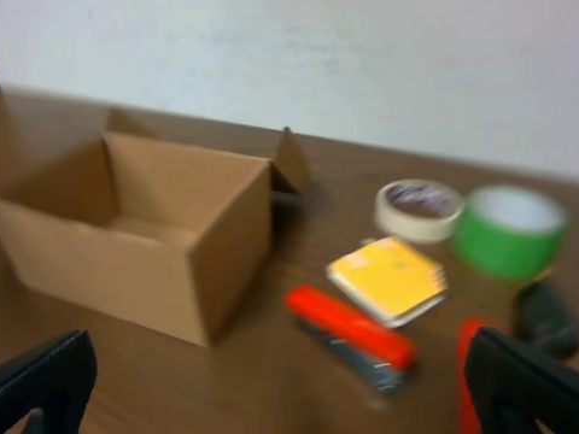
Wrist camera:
### To slide the tape roll located at 419,205 to the nearest side edge of the photo, which way should it move, left or right?
right

### Which side should I shove the small brown cardboard box located at 164,265 from, left or right, so it slides out of the frame across the more distant side edge?
left

### Would 'it's to the left of the tape roll located at 419,205' be a correct hint for locating the green roll located at 526,218 in this photo?
no

